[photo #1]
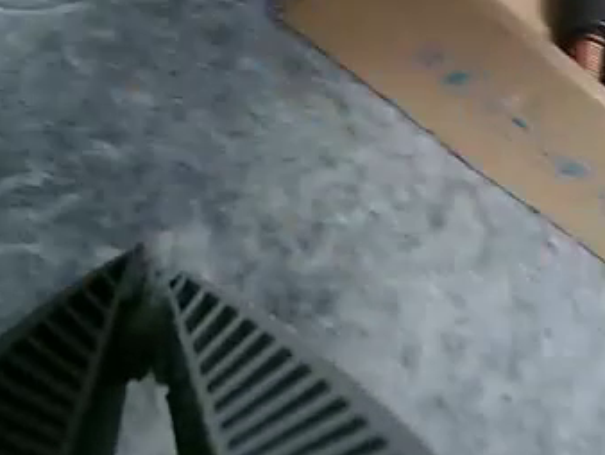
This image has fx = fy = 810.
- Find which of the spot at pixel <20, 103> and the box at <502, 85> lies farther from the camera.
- the box at <502, 85>
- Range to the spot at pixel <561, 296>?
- 25.8 cm
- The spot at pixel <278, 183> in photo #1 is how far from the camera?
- 20.8 cm
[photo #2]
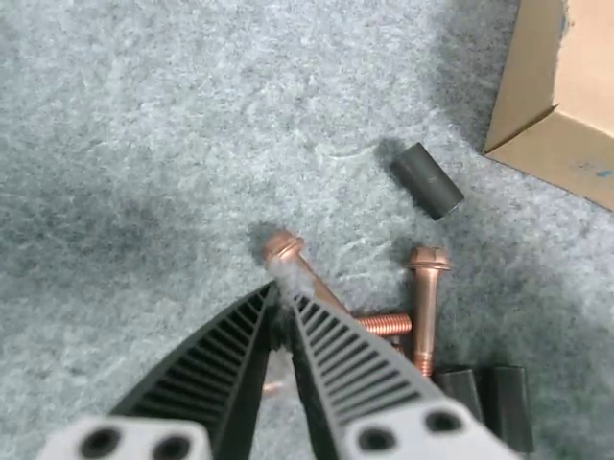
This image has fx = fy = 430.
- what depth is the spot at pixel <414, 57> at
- 22.0 cm
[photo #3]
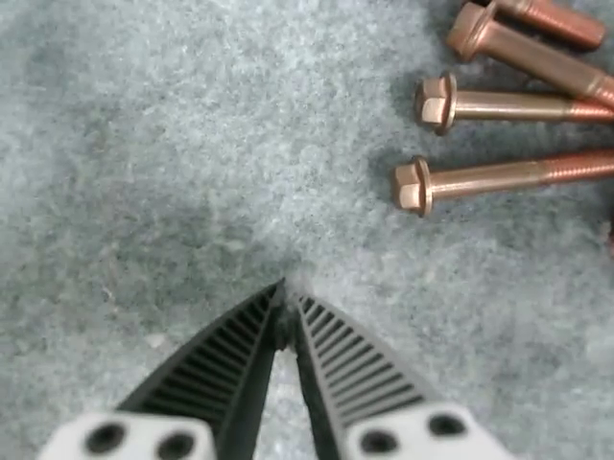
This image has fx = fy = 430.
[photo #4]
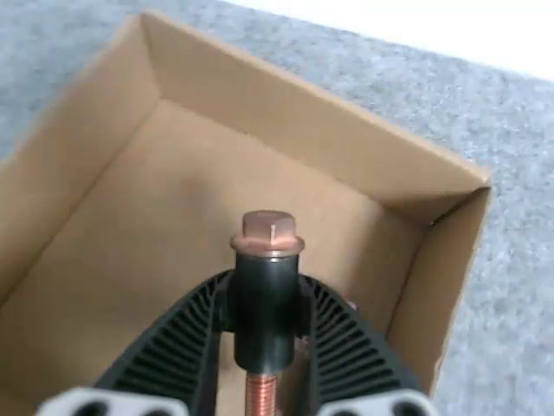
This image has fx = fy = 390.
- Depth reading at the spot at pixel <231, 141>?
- 20.9 cm
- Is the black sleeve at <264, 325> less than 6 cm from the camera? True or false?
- false
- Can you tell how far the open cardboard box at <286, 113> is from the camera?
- 18.3 cm
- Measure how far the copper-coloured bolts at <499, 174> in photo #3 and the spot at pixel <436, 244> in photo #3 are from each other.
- 3.0 cm
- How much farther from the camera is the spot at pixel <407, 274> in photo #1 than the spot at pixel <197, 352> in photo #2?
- 12.7 cm
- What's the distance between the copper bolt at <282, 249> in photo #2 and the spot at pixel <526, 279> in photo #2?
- 11.6 cm
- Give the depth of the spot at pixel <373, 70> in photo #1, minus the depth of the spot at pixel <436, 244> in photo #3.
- 8.1 cm
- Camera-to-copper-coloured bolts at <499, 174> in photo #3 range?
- 13.7 cm
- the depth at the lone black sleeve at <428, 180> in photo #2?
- 19.2 cm
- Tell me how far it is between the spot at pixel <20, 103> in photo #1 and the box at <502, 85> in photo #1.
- 12.2 cm
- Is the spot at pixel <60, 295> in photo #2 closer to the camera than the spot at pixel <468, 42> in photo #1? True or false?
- true
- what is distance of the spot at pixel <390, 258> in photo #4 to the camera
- 19.6 cm
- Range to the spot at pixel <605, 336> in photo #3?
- 14.0 cm
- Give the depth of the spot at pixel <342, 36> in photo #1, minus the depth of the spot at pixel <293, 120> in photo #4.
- 3.4 cm
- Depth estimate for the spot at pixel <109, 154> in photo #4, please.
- 19.3 cm
